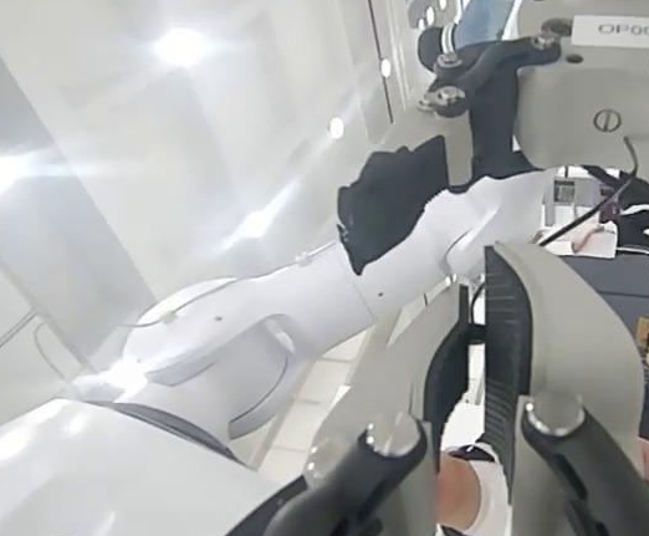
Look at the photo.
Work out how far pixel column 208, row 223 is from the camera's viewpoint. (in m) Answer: 5.383 metres from the camera.
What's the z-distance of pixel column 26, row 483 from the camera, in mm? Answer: Roughly 362 millimetres.
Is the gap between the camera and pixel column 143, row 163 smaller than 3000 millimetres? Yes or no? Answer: no
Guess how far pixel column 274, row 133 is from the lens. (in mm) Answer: Looks like 5696 millimetres.
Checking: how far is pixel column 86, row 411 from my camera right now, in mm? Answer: About 429 millimetres from the camera.
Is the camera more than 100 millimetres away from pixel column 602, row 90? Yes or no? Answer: yes
